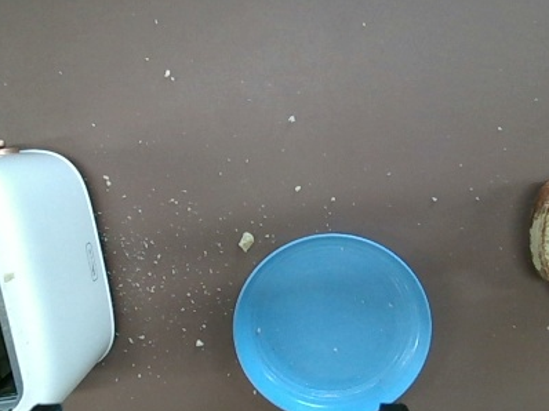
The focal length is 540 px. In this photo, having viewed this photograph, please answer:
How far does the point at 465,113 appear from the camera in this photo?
0.526 meters

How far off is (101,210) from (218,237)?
12.5 centimetres

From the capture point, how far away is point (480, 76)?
0.521 m

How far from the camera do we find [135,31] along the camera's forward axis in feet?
1.711

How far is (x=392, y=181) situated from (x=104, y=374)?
0.369 meters

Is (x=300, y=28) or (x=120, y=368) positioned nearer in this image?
(x=300, y=28)

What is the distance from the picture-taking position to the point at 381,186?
1.764 feet

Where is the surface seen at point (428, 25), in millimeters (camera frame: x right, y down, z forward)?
(147, -172, 516)

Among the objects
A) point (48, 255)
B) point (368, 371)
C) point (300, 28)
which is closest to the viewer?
point (48, 255)

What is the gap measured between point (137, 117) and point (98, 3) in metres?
0.116

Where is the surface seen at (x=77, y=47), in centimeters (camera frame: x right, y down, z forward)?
(-19.5, -15.7, 52.4)

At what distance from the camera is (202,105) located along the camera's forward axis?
0.530m

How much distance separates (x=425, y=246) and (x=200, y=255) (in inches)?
9.03

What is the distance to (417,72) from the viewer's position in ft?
1.713

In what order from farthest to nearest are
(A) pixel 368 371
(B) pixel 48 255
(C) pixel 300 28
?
(A) pixel 368 371 → (C) pixel 300 28 → (B) pixel 48 255

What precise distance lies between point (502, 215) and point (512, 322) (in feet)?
0.367

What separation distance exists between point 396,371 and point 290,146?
0.832ft

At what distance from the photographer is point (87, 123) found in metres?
0.535

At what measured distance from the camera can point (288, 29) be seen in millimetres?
519

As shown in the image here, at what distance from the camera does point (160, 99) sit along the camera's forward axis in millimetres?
530

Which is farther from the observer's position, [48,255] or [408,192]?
[408,192]

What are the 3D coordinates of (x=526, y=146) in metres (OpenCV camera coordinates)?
(0.246, -0.057, 0.530)

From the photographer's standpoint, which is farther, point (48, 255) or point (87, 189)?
point (87, 189)
